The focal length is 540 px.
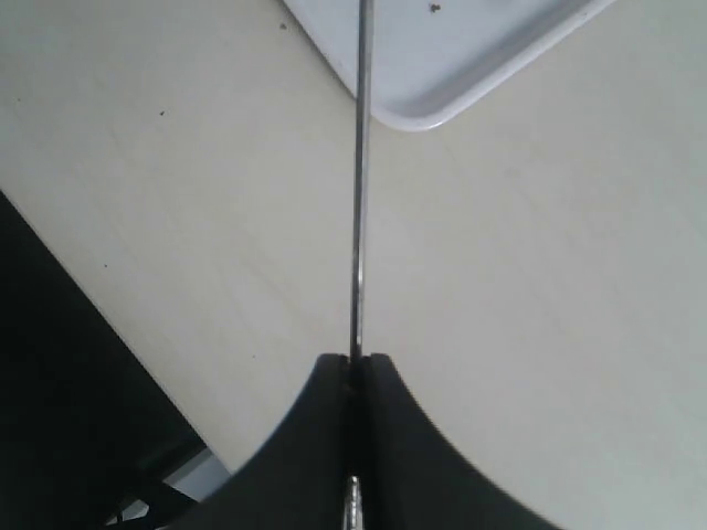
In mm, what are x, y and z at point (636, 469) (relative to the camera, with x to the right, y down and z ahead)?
(140, 112, 270)

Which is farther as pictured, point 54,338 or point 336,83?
point 54,338

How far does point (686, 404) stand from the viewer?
27.2 centimetres

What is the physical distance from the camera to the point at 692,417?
0.272 m

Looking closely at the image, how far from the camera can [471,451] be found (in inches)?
10.68

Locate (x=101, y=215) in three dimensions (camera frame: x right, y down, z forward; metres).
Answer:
(-0.128, -0.014, 0.281)

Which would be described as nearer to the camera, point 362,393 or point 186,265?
point 362,393

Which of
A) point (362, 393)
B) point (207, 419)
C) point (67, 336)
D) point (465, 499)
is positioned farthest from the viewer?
point (67, 336)

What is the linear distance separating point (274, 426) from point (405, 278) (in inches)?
3.90

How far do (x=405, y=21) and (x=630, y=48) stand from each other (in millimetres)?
117

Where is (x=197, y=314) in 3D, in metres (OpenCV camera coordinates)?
(-0.078, 0.036, 0.277)

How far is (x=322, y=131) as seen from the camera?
284 mm

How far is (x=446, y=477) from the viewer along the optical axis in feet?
0.237

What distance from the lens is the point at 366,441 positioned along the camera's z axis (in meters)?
0.095

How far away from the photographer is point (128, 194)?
0.925 ft

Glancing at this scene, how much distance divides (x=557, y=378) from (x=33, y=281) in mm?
281

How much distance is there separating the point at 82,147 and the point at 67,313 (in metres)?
0.089

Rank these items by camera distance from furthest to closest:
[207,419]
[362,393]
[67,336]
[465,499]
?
[67,336]
[207,419]
[362,393]
[465,499]

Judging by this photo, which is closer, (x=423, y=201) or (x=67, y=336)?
(x=423, y=201)

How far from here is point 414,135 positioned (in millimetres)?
283

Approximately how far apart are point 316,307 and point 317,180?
6.5 cm

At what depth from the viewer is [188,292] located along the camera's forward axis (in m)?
0.278

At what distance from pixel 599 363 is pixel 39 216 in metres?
0.293
